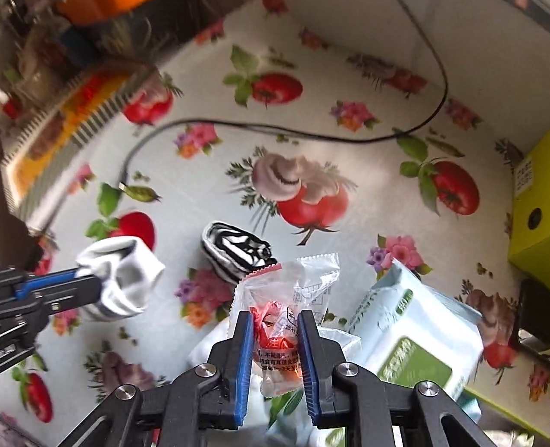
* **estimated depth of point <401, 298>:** 147 mm
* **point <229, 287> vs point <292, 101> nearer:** Point <229, 287>
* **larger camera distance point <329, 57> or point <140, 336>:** Point <329, 57>
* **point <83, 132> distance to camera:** 304 mm
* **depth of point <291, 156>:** 266 mm
